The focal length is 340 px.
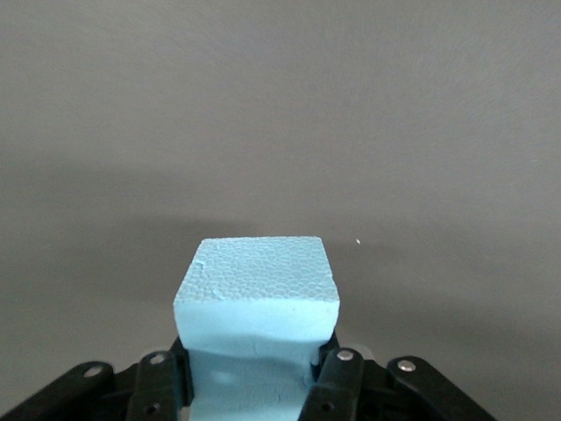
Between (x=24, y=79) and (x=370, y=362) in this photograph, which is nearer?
(x=370, y=362)

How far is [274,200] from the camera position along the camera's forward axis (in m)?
0.257

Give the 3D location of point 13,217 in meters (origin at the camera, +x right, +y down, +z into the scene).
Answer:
(-0.215, 0.003, 0.269)

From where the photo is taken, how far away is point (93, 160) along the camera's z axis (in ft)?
0.836

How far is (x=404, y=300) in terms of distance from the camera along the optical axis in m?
0.275

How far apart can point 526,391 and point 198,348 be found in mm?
313

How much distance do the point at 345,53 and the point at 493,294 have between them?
219mm

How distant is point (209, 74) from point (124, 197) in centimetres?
11.4

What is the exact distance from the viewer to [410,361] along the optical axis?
10.9 cm

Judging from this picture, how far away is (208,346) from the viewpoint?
0.406 feet

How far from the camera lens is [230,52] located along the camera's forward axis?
0.233 m

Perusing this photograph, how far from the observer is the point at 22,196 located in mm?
264

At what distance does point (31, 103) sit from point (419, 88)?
279 millimetres

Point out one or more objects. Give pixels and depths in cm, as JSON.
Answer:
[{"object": "blue block", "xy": [256, 289], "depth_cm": 12.2}]

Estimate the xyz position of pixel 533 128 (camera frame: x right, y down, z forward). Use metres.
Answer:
(0.177, -0.061, 0.238)

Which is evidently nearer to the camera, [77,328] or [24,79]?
[24,79]

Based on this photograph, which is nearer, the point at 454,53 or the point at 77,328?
the point at 454,53

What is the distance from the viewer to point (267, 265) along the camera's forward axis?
0.138 m
